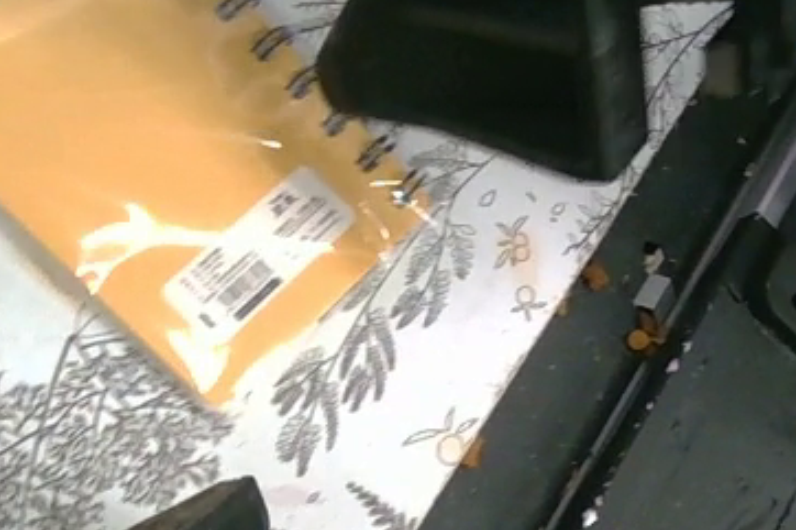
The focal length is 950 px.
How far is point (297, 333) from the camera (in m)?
0.246
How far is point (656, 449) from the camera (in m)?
0.296
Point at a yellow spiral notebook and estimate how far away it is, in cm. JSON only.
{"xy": [117, 100], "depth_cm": 22.8}
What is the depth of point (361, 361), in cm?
25.8
